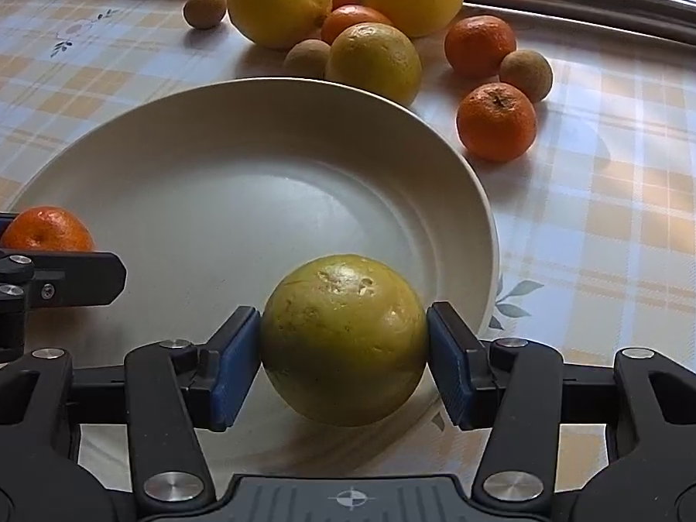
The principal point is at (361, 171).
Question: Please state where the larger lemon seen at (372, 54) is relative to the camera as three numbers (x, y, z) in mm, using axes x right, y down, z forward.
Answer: [13, -58, 261]

